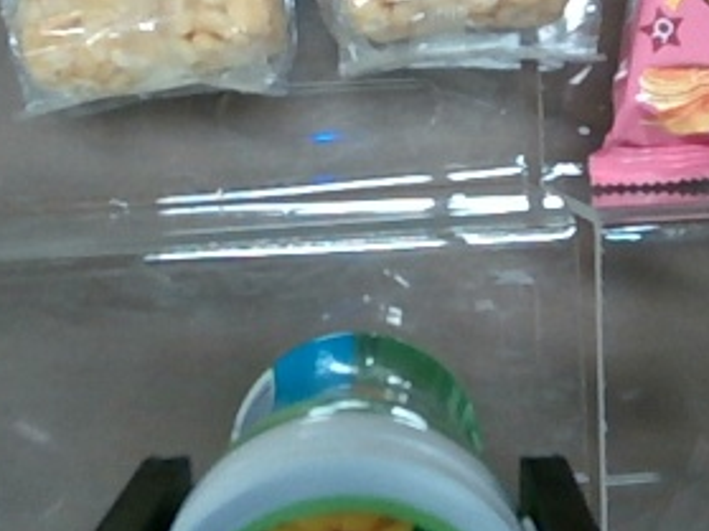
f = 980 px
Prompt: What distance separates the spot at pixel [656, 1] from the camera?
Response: 22.0 cm

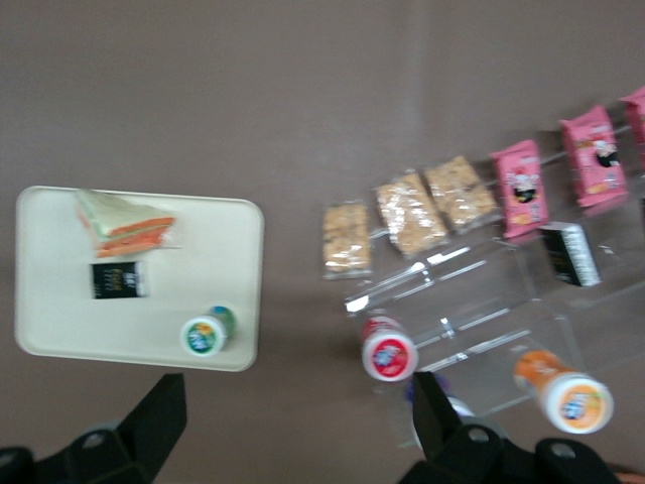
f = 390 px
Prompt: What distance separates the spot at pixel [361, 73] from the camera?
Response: 57.2 cm

